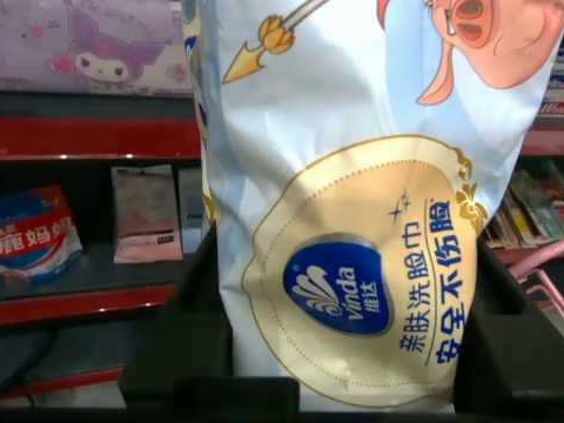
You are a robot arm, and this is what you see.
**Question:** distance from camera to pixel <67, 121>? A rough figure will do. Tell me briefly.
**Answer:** Pixel <67, 121> has a depth from the camera of 14 in.

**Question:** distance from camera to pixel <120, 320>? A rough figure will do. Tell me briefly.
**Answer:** Pixel <120, 320> has a depth from the camera of 40 in.

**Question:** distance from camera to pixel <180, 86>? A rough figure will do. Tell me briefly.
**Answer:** Pixel <180, 86> has a depth from the camera of 15 in.

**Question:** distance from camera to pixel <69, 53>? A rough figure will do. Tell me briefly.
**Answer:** Pixel <69, 53> has a depth from the camera of 13 in.

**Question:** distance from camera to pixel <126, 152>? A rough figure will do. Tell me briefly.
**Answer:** Pixel <126, 152> has a depth from the camera of 15 in.

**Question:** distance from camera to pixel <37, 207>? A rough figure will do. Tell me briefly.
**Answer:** Pixel <37, 207> has a depth from the camera of 24 in.

